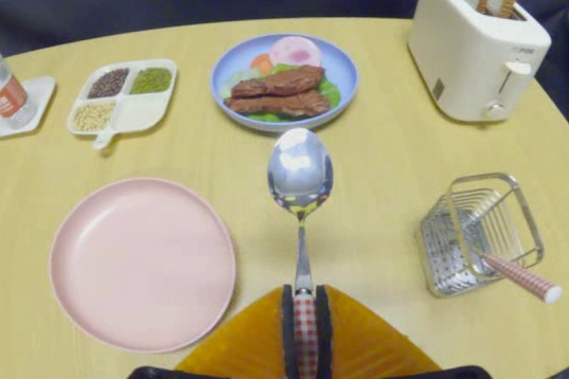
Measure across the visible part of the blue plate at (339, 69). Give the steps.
Actual size ≈ 20.9 cm
Edges: (211, 91), (357, 73)
Apparent size = sqrt((357 - 211)^2 + (91 - 73)^2) = 147 px
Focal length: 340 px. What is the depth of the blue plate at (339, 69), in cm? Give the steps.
Depth = focal length * actual size / apparent size = 340 * 20.9 / 147 = 48.3 cm
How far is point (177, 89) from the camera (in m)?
0.47
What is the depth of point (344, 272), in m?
0.31
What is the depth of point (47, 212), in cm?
31.7
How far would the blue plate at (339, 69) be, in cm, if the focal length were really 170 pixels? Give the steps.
Depth = focal length * actual size / apparent size = 170 * 20.9 / 147 = 24.2 cm
